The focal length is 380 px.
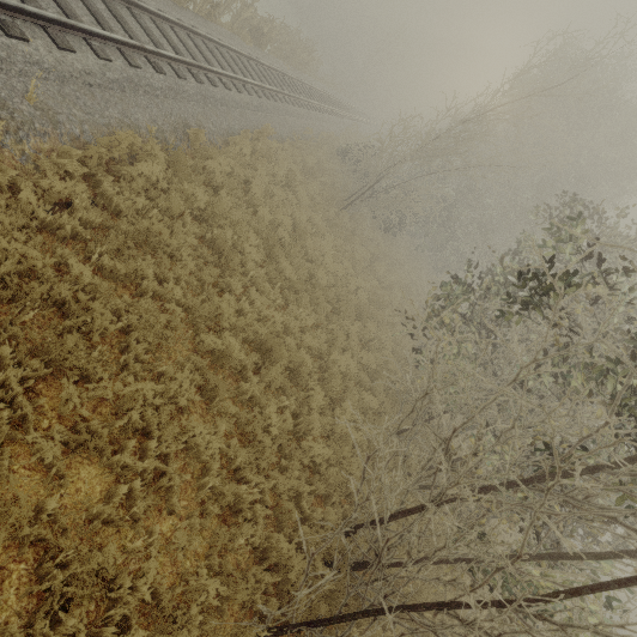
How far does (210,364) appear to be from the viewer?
6.91 meters

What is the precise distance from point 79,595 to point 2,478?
1347mm

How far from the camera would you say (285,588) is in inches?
218

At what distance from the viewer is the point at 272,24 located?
70.2 ft

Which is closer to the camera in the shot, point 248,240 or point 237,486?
point 237,486

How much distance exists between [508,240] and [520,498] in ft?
74.6

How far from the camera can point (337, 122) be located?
98.3 feet

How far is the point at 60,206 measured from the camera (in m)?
6.02

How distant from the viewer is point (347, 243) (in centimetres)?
1687

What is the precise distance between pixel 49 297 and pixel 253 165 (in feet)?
30.0

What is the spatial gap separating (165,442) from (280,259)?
6028 millimetres

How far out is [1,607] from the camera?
3242 mm

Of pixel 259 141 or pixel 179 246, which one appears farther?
pixel 259 141

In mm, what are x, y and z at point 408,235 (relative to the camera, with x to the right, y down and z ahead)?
(7159, -6608, 31223)

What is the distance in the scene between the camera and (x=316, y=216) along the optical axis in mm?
14665

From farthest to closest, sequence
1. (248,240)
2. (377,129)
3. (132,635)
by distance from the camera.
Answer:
1. (377,129)
2. (248,240)
3. (132,635)

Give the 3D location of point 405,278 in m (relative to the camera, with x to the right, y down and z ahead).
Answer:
(4.94, -2.28, 22.34)

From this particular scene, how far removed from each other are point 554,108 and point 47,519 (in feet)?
95.9

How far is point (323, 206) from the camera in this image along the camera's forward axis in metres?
16.5

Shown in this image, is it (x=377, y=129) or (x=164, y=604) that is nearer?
(x=164, y=604)

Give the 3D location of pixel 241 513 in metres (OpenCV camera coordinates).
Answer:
(-1.16, 2.91, 5.56)

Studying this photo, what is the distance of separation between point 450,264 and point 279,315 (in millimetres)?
23567

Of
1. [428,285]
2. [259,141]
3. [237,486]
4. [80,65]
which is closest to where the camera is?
[237,486]
